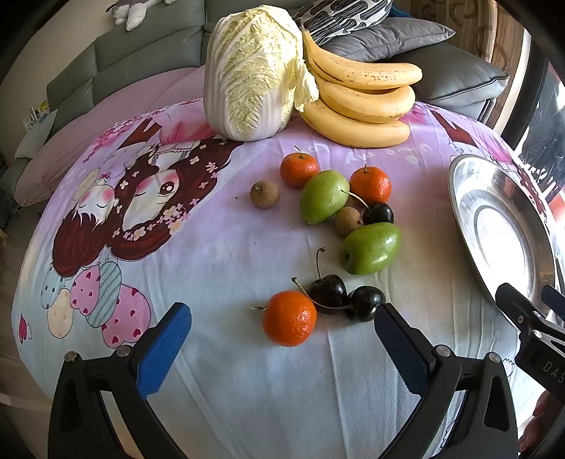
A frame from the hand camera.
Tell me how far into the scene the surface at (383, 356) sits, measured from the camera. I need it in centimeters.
12.9

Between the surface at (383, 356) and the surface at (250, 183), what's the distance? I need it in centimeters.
19.9

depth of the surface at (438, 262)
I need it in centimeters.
16.0

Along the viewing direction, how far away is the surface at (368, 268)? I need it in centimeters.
14.7

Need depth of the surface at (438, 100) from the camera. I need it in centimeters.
32.0

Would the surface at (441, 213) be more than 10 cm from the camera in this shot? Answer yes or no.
Yes.

